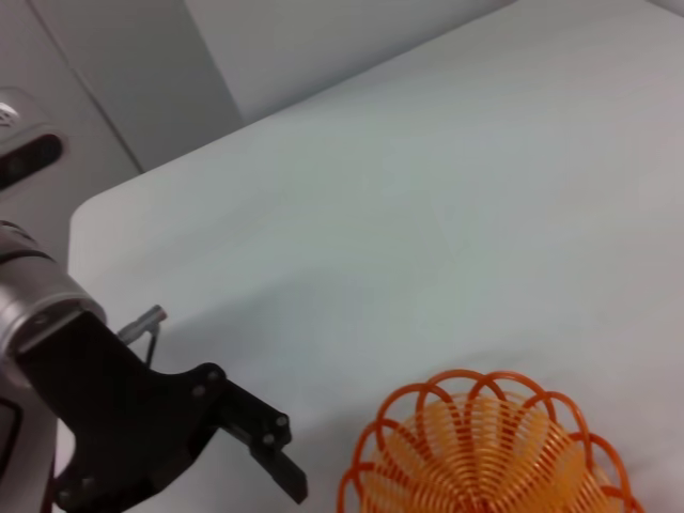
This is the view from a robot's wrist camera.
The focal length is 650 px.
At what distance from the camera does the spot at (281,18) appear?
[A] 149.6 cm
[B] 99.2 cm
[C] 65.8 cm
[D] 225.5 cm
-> [C] 65.8 cm
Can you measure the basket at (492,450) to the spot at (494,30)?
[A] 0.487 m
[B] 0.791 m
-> [A] 0.487 m
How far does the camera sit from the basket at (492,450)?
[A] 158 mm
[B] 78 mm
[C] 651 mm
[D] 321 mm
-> [D] 321 mm
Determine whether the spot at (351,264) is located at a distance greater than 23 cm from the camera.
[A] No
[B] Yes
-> [B] Yes
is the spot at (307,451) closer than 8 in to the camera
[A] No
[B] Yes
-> [A] No
